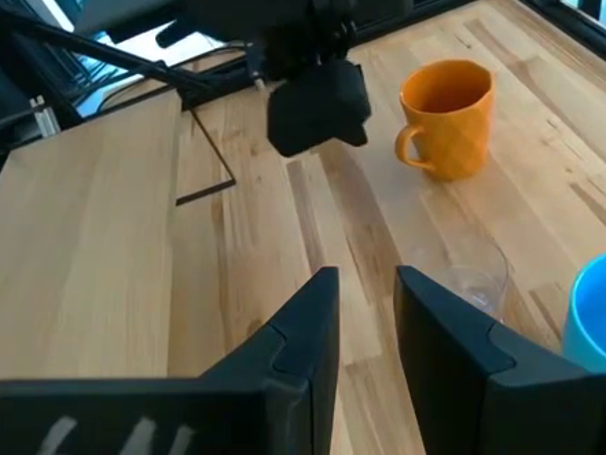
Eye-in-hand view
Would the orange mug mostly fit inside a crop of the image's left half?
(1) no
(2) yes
1
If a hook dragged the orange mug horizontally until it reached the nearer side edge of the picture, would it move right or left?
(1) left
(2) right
2
